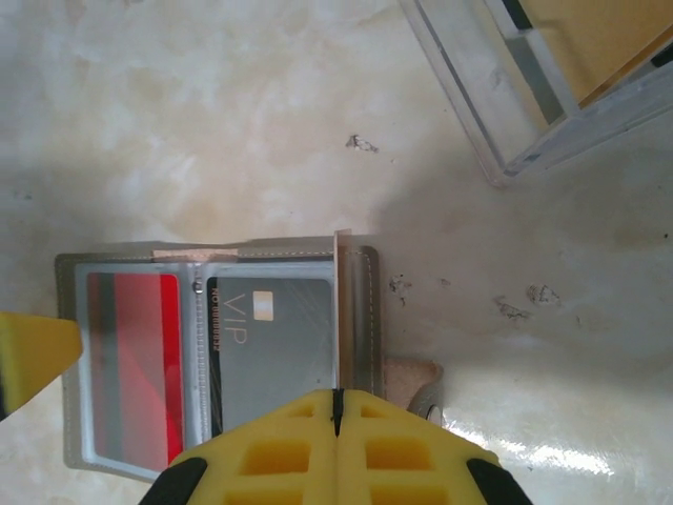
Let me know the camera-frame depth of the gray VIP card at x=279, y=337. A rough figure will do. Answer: About 153 millimetres.
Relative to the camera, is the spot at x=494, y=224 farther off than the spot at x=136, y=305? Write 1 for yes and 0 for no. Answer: 0
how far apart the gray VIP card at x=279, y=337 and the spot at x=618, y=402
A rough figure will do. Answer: About 114 millimetres.
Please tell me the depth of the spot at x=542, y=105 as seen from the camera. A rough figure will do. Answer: About 132 millimetres.
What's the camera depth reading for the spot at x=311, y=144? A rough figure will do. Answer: About 160 millimetres.
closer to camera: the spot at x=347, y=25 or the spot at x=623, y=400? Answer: The spot at x=623, y=400.
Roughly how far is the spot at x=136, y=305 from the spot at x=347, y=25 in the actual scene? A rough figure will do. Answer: About 142 millimetres.
